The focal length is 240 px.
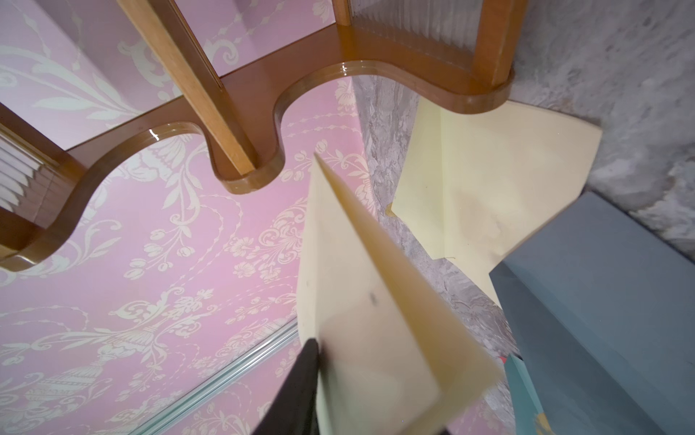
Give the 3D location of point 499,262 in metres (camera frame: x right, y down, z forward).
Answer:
(0.145, 0.044, 0.234)

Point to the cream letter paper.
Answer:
(375, 301)

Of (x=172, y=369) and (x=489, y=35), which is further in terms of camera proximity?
(x=172, y=369)

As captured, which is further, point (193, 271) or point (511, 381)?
point (193, 271)

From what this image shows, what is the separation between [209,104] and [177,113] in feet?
0.411

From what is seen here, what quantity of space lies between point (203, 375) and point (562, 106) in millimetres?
896

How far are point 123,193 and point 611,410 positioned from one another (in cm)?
52.3

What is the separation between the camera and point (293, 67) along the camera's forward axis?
201mm

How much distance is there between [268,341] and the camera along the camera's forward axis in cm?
73.4

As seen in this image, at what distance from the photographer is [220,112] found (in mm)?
108

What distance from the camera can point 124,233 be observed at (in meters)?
0.340

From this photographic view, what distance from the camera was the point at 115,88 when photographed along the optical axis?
248mm

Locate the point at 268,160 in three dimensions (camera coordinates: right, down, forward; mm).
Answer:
(-44, -28, 136)

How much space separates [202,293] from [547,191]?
558 mm

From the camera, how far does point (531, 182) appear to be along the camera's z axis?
0.167 metres

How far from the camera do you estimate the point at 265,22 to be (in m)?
0.278

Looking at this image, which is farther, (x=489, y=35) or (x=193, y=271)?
(x=193, y=271)

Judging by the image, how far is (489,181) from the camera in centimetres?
20.0
